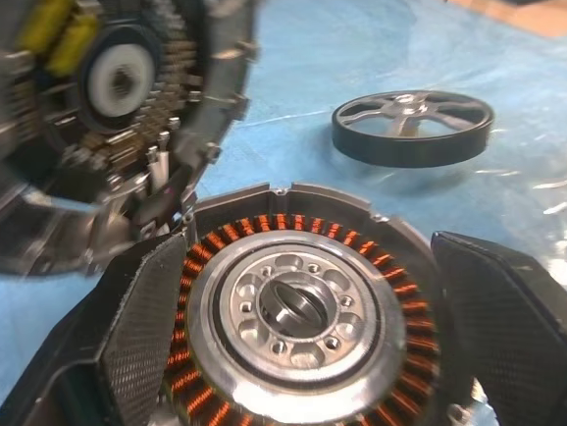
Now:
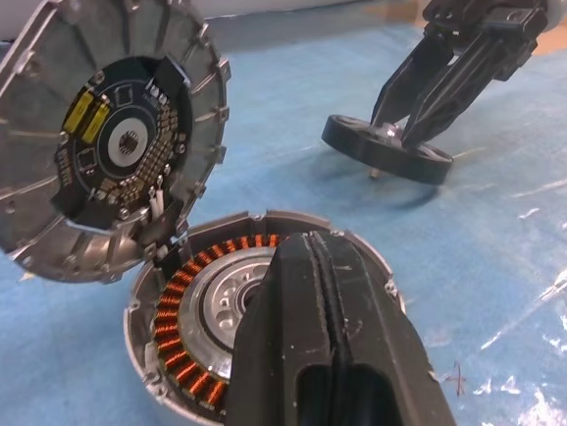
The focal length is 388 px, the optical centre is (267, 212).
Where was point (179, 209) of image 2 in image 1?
[186, 177]
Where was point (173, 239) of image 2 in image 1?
[176, 217]
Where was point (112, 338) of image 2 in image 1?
hidden
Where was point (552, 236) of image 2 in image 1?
out of view
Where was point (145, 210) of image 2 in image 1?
[143, 178]
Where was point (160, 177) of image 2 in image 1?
[165, 133]
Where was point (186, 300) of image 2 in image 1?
[196, 299]
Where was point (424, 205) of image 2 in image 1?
[450, 190]
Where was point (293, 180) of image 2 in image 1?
[302, 148]
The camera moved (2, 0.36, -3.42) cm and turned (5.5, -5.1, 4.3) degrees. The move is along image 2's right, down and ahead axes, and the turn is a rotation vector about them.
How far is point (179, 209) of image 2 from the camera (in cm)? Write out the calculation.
Same point in image 1: (186, 177)
Lens distortion: small
Corrected for the turn = (186, 177) rotated by (-5.5, 5.1, -4.3) degrees = (221, 219)
Parallax in x = 221 - 179 = 42 px
Pixels from centre = 221 - 267 = -46 px
Depth = (focal length · move right - pixels from centre · move ahead) / parallax = (388 · 2 - (-46) · (-3.42)) / 42 = (776 - 157.32) / 42 = 618.68 / 42 = 14.7 cm
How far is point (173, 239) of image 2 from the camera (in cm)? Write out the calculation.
Same point in image 1: (176, 217)
Lens distortion: small
Corrected for the turn = (176, 217) rotated by (-5.5, 5.1, -4.3) degrees = (213, 259)
Parallax in x = 213 - 173 = 40 px
Pixels from centre = 213 - 267 = -54 px
Depth = (focal length · move right - pixels from centre · move ahead) / parallax = (388 · 2 - (-54) · (-3.42)) / 40 = (776 - 184.68) / 40 = 591.32 / 40 = 14.8 cm
